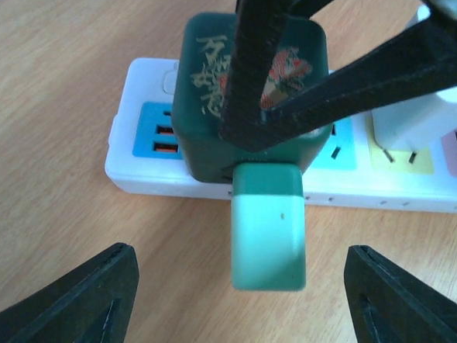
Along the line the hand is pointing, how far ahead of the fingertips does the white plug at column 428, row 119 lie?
Close to 54 mm.

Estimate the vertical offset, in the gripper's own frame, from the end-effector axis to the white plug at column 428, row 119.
Go 29 mm up.

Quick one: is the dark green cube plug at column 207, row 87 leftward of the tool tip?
Yes

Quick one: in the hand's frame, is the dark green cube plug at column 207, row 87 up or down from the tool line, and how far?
The gripper should go 47 mm up.

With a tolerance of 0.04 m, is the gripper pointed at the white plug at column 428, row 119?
No

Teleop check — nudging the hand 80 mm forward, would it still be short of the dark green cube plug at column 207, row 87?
No

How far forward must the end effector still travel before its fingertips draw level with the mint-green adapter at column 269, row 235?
It's 11 mm.

